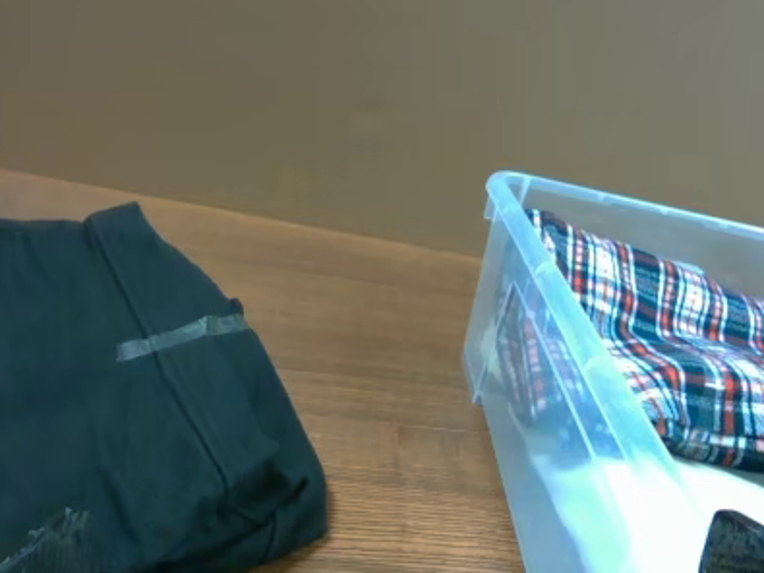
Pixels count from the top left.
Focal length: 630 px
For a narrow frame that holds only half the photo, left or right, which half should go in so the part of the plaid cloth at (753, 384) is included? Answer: right
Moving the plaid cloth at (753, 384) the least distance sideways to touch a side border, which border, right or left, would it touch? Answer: right
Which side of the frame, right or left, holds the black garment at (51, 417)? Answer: left
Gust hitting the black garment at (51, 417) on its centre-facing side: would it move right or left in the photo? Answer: left
